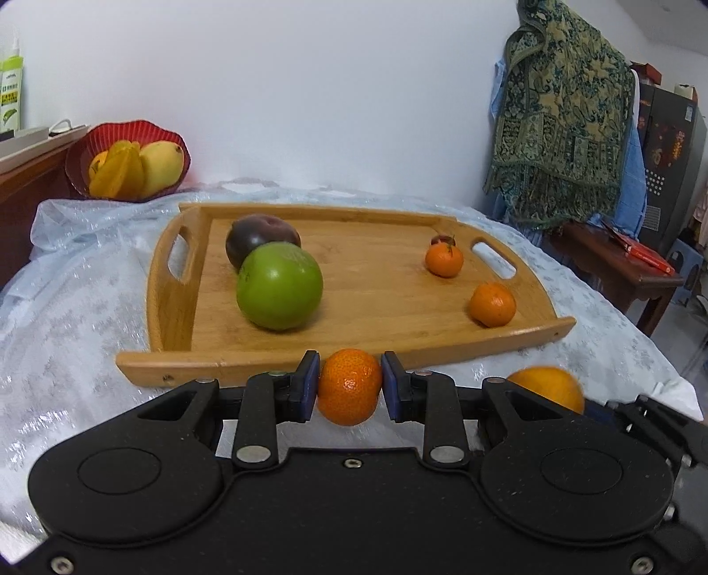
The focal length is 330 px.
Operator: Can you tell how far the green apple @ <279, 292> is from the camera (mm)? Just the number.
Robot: 202
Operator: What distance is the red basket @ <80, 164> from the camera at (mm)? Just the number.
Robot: 357
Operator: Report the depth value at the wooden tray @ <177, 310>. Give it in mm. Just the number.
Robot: 208
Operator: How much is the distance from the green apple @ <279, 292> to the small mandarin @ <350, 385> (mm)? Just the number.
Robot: 94
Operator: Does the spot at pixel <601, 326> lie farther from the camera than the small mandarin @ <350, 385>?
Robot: Yes.
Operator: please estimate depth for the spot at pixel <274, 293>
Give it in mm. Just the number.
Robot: 201
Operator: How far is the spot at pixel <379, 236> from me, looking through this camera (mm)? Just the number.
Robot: 404
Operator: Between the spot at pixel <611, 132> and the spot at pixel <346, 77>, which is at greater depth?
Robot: spot at pixel <611, 132>
